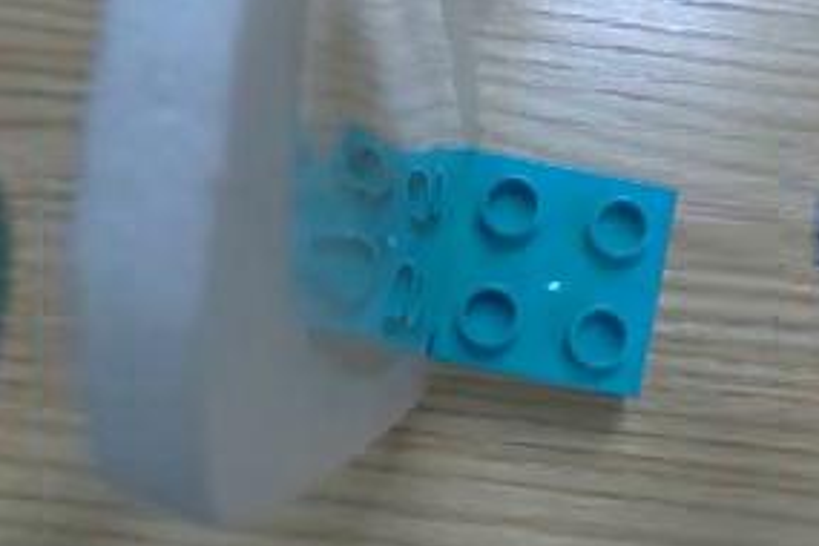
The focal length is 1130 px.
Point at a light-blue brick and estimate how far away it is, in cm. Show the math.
Pixel: (533, 268)
Edge pixels: (453, 363), (495, 154)
Size in the image = sqrt((495 - 453)**2 + (363 - 154)**2) = 213 px
True size ~ 3.2 cm
Depth = focal length * true size / size in the image = 1130 * 3.2 / 213 = 17.0 cm
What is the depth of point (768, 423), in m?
0.19
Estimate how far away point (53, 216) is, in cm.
19.4
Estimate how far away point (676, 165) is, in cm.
19.5
